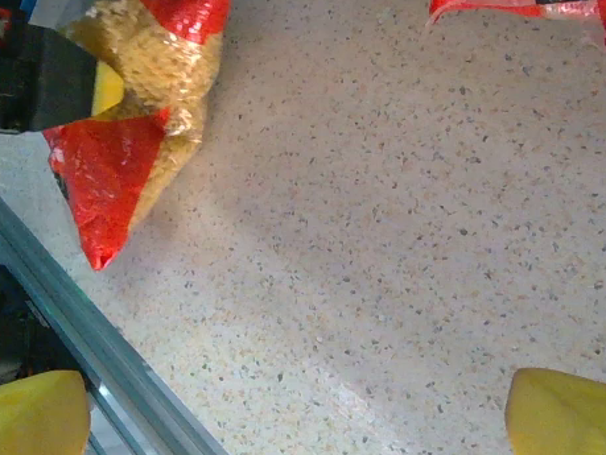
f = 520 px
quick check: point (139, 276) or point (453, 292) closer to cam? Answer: point (453, 292)
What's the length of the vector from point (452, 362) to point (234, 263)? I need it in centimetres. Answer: 15.3 cm
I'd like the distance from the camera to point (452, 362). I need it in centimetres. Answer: 25.5 cm
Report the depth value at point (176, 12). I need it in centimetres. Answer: 29.2 cm
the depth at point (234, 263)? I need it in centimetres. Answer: 34.4 cm
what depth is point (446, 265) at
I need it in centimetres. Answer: 26.3 cm
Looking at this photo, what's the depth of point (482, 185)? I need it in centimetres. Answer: 25.7 cm
